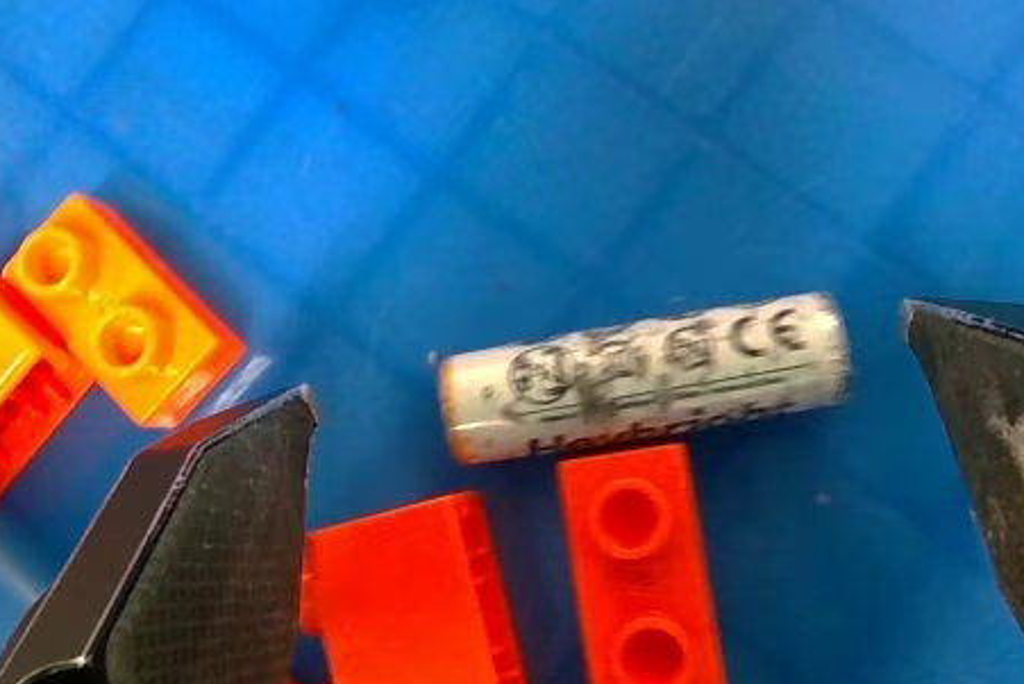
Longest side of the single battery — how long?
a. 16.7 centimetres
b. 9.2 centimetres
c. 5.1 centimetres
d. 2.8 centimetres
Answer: c
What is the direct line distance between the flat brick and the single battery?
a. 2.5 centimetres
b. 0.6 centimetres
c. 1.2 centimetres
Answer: a
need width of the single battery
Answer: 1.5 centimetres.
